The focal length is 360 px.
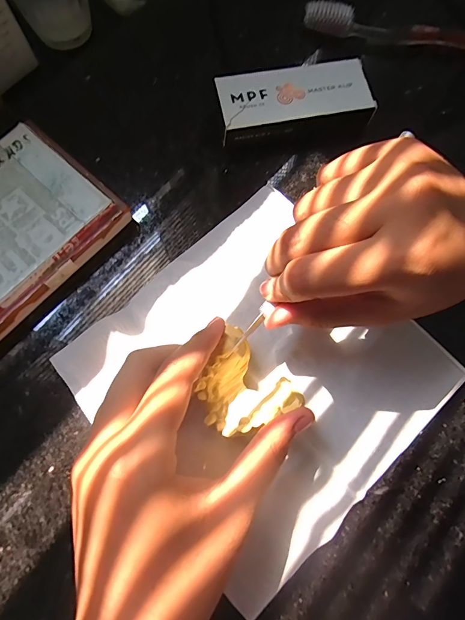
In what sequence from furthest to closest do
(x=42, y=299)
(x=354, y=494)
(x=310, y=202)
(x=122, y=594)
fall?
(x=42, y=299)
(x=354, y=494)
(x=310, y=202)
(x=122, y=594)

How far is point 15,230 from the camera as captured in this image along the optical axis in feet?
0.686

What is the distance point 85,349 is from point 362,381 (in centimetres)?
16.1

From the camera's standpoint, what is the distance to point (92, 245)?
0.218 m

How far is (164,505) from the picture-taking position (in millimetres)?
131

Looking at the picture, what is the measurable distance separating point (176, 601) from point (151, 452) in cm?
5.2

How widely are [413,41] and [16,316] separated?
0.343 meters

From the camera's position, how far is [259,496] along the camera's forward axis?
0.150 meters

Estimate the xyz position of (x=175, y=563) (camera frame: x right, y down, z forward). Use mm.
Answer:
(-21, 92, 130)

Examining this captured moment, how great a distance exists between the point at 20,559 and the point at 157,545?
0.108m

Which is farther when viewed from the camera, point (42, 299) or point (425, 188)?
point (42, 299)

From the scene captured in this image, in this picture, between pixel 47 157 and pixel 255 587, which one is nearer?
pixel 255 587

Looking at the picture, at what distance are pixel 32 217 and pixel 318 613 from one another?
0.865ft

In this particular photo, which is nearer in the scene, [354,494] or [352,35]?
[354,494]

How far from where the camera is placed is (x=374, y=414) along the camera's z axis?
0.203m

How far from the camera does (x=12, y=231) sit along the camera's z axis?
0.209 meters

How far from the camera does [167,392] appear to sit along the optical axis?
148 millimetres

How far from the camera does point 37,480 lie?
0.635ft

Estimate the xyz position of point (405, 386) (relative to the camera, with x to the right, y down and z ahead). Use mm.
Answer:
(101, 45, 209)

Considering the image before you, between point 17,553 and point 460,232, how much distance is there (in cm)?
25.9

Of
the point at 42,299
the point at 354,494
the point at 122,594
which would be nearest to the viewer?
the point at 122,594

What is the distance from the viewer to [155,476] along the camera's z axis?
0.132 m

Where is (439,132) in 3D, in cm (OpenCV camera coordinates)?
(15.4, -13.2, 26.6)
